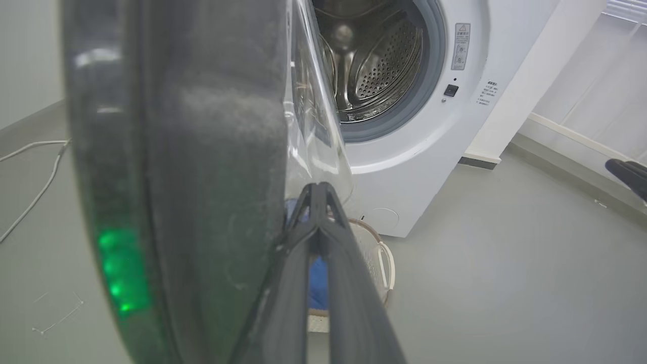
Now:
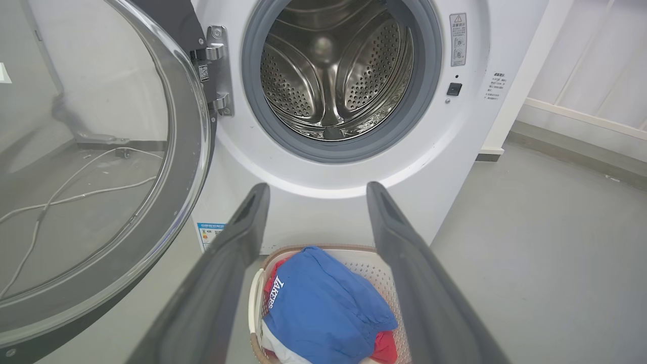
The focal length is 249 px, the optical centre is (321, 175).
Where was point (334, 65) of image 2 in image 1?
[351, 53]
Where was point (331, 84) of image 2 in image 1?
[346, 70]
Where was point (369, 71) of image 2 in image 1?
[383, 63]
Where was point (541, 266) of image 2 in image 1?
[510, 267]
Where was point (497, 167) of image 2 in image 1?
[492, 174]
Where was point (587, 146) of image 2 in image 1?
[584, 170]
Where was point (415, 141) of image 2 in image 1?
[410, 132]
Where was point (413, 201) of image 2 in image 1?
[400, 187]
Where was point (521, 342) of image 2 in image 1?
[475, 325]
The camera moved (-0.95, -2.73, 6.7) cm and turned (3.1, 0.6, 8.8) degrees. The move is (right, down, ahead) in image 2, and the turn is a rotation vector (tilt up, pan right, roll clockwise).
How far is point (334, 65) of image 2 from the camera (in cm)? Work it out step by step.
Match in image 1: (351, 53)
Lens distortion: small
Corrected for the turn = (351, 53) rotated by (-3.1, -0.6, -8.8) degrees = (330, 66)
Shift in x = 330 - 334 = -4 px, too small to triangulate
Depth ≈ 78.2 cm
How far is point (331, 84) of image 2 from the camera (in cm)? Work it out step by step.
Match in image 1: (346, 70)
Lens distortion: small
Corrected for the turn = (346, 70) rotated by (-3.1, -0.6, -8.8) degrees = (328, 83)
Shift in x = 328 - 331 = -3 px, too small to triangulate
Depth ≈ 81.2 cm
